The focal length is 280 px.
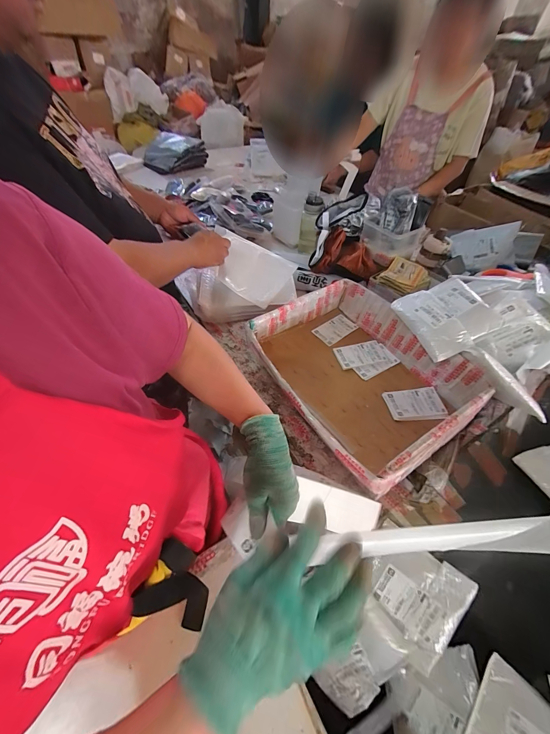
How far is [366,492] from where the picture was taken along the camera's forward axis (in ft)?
1.83

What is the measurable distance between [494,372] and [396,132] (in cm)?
97.2

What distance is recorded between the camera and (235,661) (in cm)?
21.3

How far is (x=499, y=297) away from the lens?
0.66 meters

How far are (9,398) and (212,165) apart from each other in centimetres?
170.5

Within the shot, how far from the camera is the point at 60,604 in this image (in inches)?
7.86

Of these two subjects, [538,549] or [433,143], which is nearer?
[538,549]

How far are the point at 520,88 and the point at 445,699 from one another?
263.9 cm

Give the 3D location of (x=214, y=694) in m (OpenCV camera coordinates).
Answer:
(-0.044, 0.237, 0.203)

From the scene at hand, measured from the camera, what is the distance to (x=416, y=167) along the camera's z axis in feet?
3.48

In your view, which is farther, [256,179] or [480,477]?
[256,179]

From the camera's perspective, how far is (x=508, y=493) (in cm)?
58.6

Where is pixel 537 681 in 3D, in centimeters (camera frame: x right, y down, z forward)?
(48.4, 57.8, 51.6)

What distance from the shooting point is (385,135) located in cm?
104.2

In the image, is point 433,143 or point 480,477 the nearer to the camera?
point 480,477

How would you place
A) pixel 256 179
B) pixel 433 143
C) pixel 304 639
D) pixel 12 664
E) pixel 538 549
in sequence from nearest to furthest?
pixel 12 664
pixel 304 639
pixel 538 549
pixel 433 143
pixel 256 179

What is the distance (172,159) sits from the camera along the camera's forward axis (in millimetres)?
1461

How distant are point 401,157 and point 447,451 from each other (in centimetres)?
105.2

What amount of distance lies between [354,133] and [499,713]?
67.27 inches

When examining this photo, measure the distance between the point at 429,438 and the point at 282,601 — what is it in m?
0.39

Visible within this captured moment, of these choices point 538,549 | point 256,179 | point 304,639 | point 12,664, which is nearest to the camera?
point 12,664

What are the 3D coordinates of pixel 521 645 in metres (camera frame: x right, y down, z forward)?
(0.474, 0.535, 0.540)

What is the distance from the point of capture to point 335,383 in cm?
71.1
